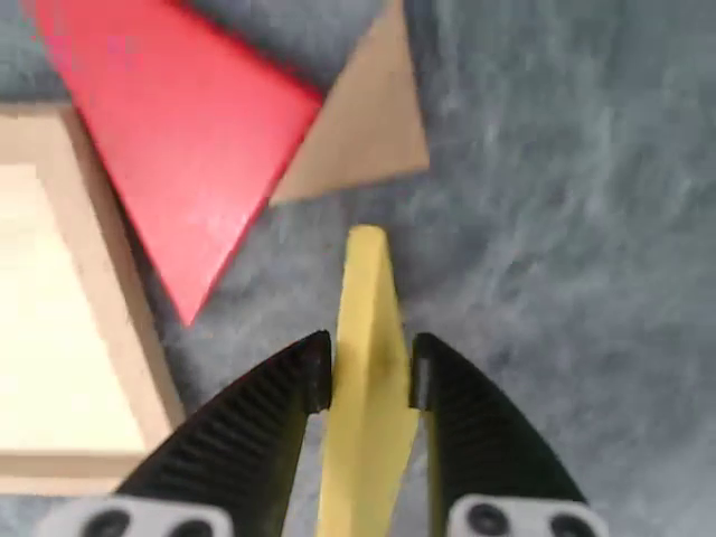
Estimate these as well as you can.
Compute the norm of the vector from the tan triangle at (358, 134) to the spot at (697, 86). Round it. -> Approximately 3 inches
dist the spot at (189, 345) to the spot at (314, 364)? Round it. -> Approximately 2 inches
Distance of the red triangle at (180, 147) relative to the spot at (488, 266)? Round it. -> Approximately 3 inches
